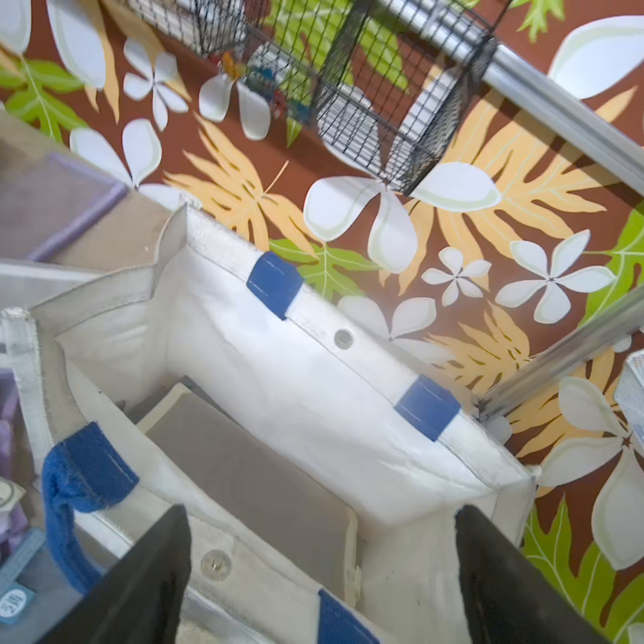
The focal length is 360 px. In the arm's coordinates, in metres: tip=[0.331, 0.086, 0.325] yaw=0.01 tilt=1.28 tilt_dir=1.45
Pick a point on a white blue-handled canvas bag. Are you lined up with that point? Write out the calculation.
White blue-handled canvas bag: at (216, 316)
Spot straight below the gripper: (235, 599)
Offset right in the picture ≈ -0.041 m
Offset up in the picture ≈ 0.185 m
Picture right, in the arm's axes = (cos(yaw), sin(yaw)) = (cos(0.01), sin(0.01)) = (1.000, 0.010)
Picture up, in the arm's axes = (-sin(yaw), cos(yaw)) = (-0.010, 1.000)
Move = offset right * picture right + offset up * picture up = -0.041 * (1.000, 0.010) + 0.185 * (-0.010, 1.000) = (-0.043, 0.185) m
New position = tip + move = (0.331, 0.086) + (-0.043, 0.185) = (0.288, 0.271) m
Length of the move = sqrt((-0.043)^2 + 0.185^2) = 0.190 m
Lined up (within 0.02 m)? 0.190 >= 0.02, so no
